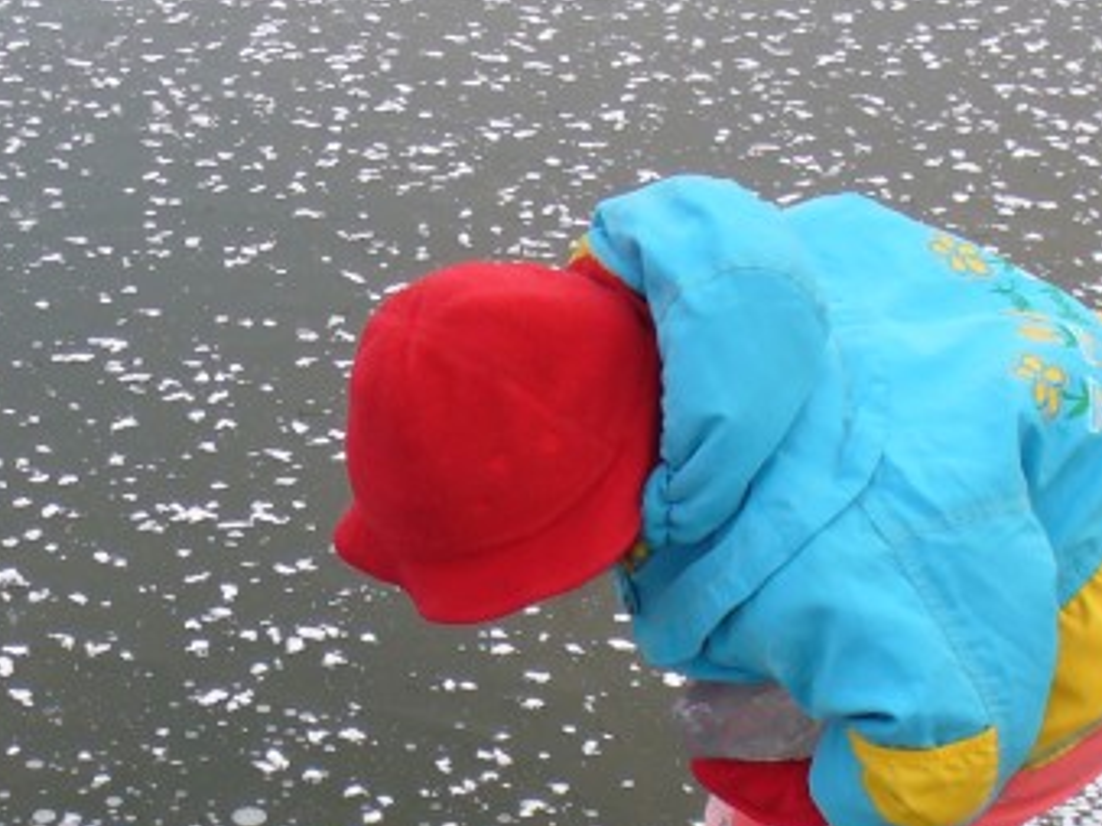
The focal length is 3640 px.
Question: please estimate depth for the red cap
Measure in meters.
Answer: Approximately 1.98 m.

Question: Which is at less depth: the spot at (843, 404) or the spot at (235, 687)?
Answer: The spot at (843, 404).

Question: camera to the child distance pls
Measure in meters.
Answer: Approximately 2.03 m.

